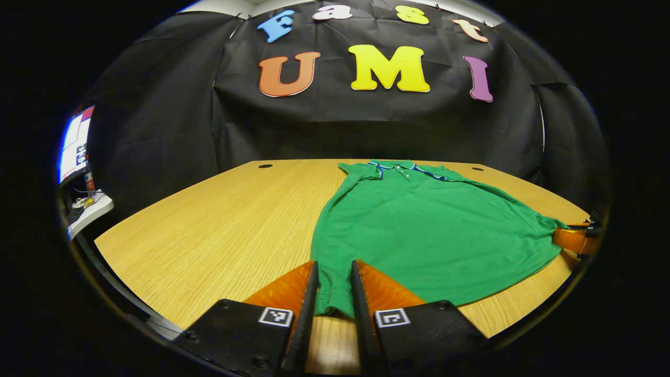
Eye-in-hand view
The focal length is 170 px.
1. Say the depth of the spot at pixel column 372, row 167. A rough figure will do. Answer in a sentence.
The distance from the camera to the spot at pixel column 372, row 167 is 48 cm.
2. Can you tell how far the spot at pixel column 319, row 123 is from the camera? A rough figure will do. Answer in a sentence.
The depth at the spot at pixel column 319, row 123 is 63 cm.
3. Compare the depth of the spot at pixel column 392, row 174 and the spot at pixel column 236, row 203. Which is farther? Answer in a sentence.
When the spot at pixel column 392, row 174 and the spot at pixel column 236, row 203 are compared by camera distance, the farther is the spot at pixel column 392, row 174.
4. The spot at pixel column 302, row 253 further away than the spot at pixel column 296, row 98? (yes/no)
no
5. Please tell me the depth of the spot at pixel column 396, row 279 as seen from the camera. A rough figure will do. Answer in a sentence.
From the viewpoint of this photo, the spot at pixel column 396, row 279 is 13 cm away.
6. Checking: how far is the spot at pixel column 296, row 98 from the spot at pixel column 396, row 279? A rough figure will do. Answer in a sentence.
The real-world distance between the spot at pixel column 296, row 98 and the spot at pixel column 396, row 279 is approximately 74 cm.
